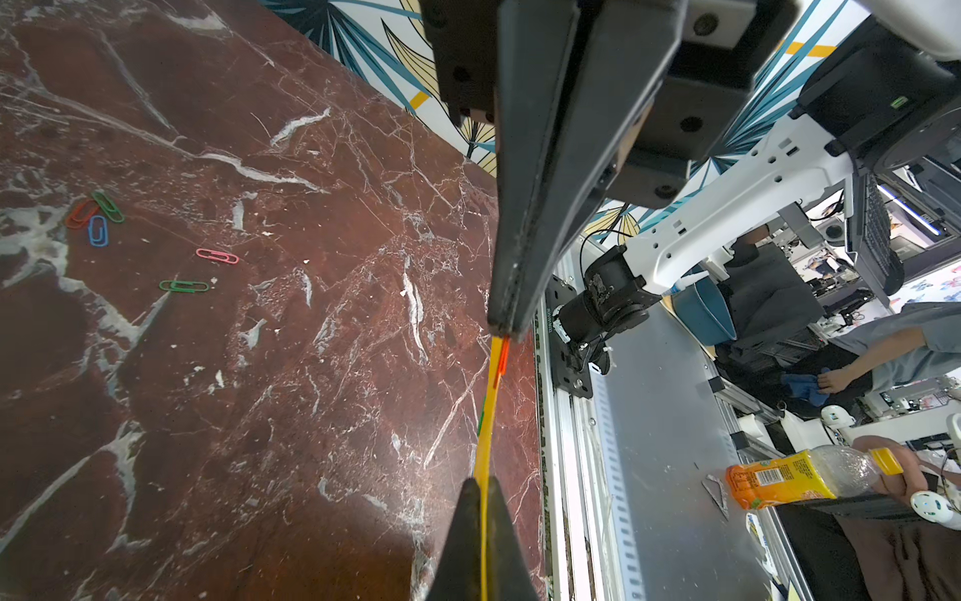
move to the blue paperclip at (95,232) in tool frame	Left by 27.4 centimetres, up by 1.9 centimetres, forward by 17.2 centimetres.
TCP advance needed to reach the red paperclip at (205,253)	20.0 centimetres.
